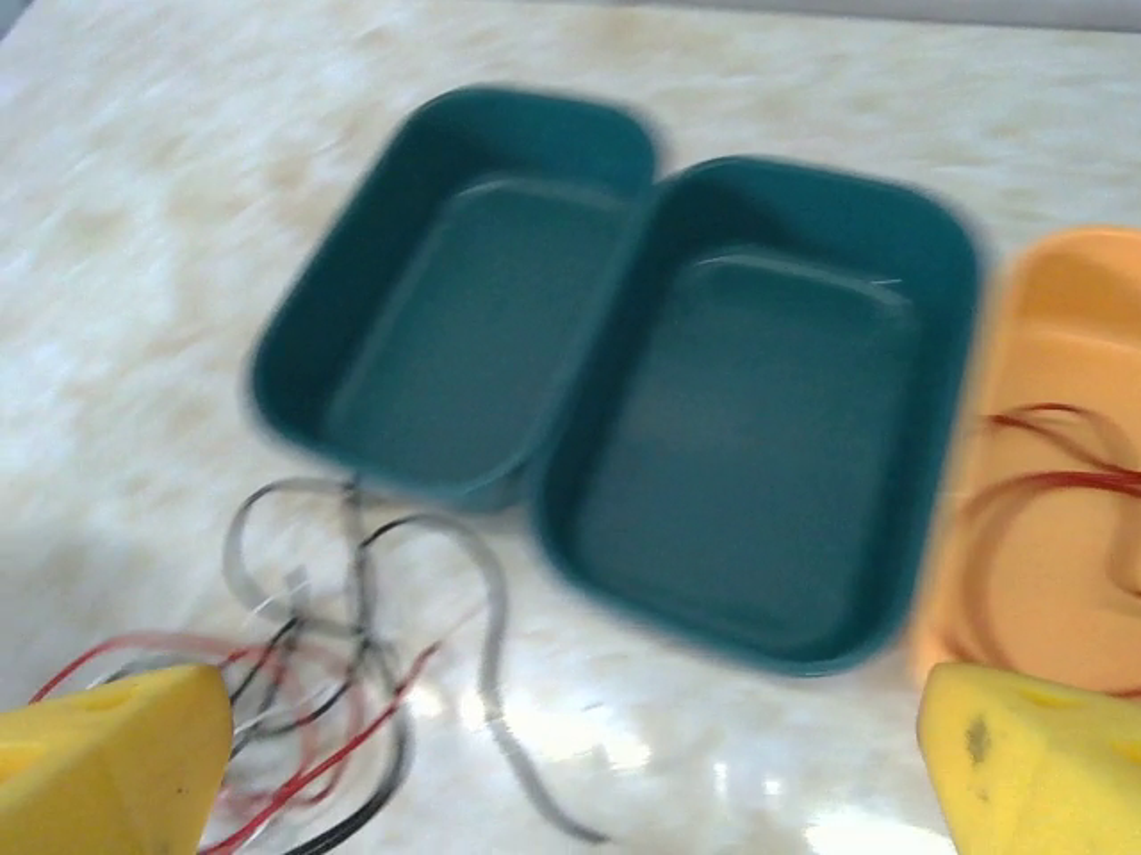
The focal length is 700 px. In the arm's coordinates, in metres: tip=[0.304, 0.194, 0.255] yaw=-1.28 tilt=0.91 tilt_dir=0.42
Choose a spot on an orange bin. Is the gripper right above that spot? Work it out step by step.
Orange bin: at (1031, 588)
Spot straight below the gripper: (656, 753)
Offset right in the image ~ 0.173 m
Offset up in the image ~ 0.066 m
Image right, in the arm's axes = (cos(yaw), sin(yaw)) = (cos(-1.28), sin(-1.28)) = (0.287, -0.958)
Image up, in the arm's axes = (-sin(yaw), cos(yaw)) = (0.958, 0.287)
Move = offset right * image right + offset up * image up = 0.173 * (0.287, -0.958) + 0.066 * (0.958, 0.287) = (0.113, -0.147) m
Goal = tip + move = (0.304, 0.194) + (0.113, -0.147) = (0.417, 0.047) m
Distance to move = sqrt(0.113**2 + (-0.147)**2) = 0.185 m
Lined up (within 0.02 m)? 0.185 >= 0.02, so no
